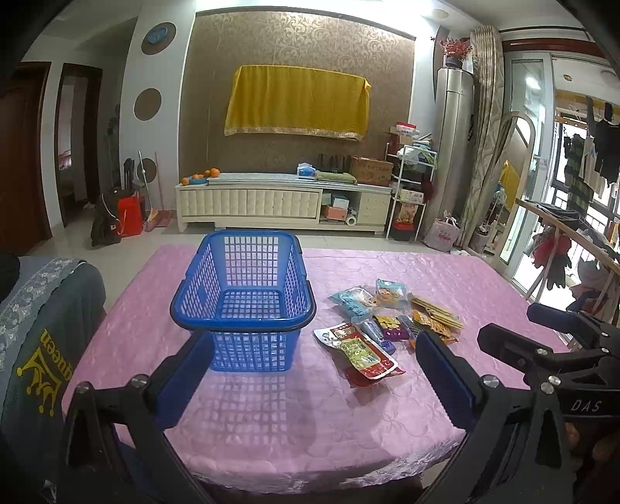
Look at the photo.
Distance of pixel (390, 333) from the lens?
38.5 centimetres

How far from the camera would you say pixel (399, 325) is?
41.2 centimetres

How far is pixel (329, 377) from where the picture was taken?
32.5 centimetres

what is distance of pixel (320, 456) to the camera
21.2 centimetres

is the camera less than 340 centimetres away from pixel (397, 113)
yes

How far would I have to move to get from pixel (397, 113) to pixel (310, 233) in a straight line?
133.7 centimetres

